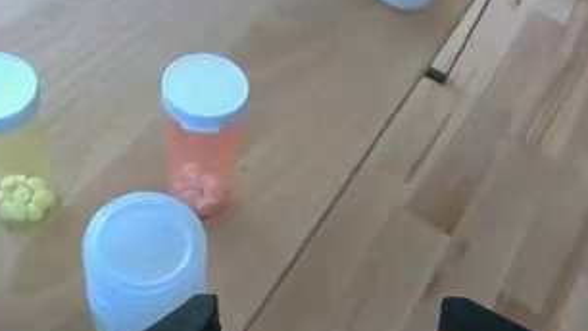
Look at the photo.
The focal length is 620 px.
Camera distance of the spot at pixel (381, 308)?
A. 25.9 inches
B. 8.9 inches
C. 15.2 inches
C. 15.2 inches
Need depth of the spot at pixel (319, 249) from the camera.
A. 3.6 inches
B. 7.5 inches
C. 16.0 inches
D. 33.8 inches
C. 16.0 inches
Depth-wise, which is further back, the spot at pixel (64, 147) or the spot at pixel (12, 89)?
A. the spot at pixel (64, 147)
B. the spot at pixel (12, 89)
A. the spot at pixel (64, 147)
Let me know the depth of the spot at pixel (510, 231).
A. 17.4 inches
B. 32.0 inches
A. 17.4 inches
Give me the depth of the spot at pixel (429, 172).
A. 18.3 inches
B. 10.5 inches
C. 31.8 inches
A. 18.3 inches
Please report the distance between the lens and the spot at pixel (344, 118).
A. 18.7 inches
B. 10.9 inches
B. 10.9 inches
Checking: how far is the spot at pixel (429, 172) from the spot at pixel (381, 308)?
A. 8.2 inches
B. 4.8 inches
B. 4.8 inches
